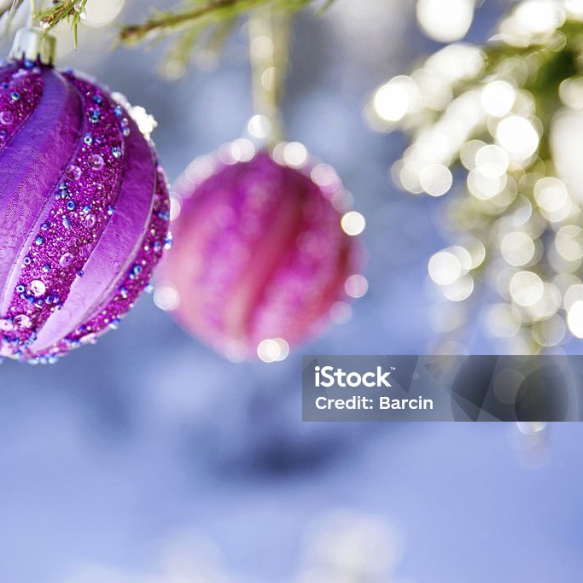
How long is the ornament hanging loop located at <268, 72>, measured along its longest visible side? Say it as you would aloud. five centimetres
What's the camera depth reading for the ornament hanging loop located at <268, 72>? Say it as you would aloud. thirty-eight centimetres
